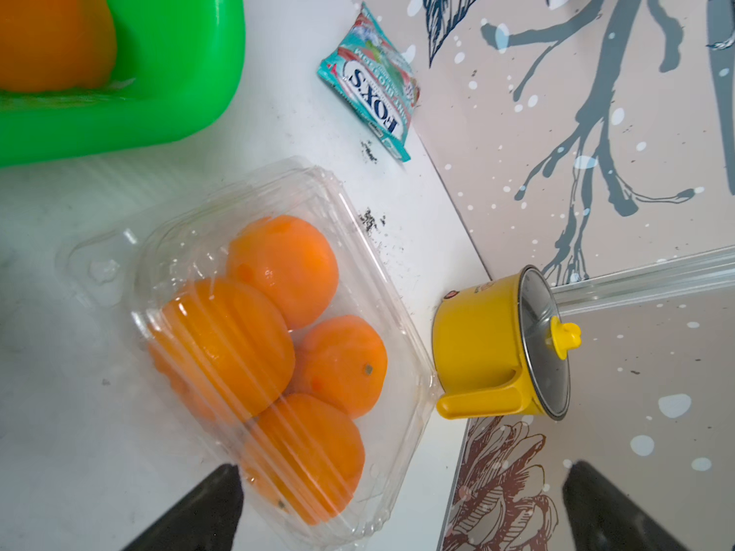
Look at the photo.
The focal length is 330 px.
Using clock directions with 12 straight ahead, is the green tray at x=182, y=40 nearer 9 o'clock or 3 o'clock for someone in front of the camera facing it? Format: JSON
Answer: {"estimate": "3 o'clock"}
If the photo were rotated 180 degrees, would the lid be to the right or left of the orange at x=280, y=259? Format: JSON
Answer: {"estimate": "left"}
If a second camera were placed far out along the first camera's view direction, facing back at it, which object would it see as closer, the orange at x=280, y=259 or the lid? Format: JSON
Answer: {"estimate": "the lid"}
Does the orange at x=280, y=259 miss out on being the less distant of it and the lid from the lens? Format: JSON
Answer: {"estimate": "no"}
Which direction, right or left as seen in the image, should the lid be nudged to get it closer to the orange at x=280, y=259? Format: JSON
Answer: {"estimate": "left"}
